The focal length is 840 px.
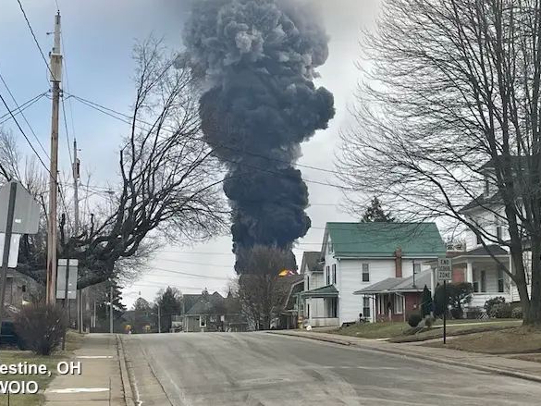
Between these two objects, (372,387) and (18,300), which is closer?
(372,387)

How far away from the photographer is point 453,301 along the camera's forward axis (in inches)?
1820

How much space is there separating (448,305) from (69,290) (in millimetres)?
24484

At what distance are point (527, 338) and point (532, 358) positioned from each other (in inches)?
137

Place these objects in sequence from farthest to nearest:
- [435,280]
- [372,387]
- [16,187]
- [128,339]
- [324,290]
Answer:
[324,290] > [435,280] > [128,339] > [372,387] > [16,187]

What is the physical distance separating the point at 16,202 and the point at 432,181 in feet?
58.9

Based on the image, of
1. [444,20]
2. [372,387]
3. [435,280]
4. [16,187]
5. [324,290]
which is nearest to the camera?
[16,187]

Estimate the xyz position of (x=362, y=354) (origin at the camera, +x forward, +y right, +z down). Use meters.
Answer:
(25.99, 2.85, 4.72)

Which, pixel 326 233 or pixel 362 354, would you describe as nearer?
pixel 362 354

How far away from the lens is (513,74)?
2465 centimetres

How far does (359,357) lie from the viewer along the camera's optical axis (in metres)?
24.4

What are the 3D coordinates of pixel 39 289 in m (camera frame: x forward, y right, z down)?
(52.98, -14.53, 5.47)

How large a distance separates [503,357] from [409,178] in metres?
6.77

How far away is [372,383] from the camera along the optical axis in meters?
16.5

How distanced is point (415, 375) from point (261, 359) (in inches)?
251

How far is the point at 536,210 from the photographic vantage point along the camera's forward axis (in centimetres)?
2625

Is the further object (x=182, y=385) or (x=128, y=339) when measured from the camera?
(x=128, y=339)

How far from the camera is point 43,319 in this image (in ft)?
75.6

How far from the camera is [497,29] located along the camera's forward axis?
24.7m

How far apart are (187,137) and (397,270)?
36779mm

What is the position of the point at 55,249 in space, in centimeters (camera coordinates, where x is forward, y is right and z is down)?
(2749, -703, 151)

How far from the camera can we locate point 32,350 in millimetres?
23555

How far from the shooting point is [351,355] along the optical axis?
83.2 feet
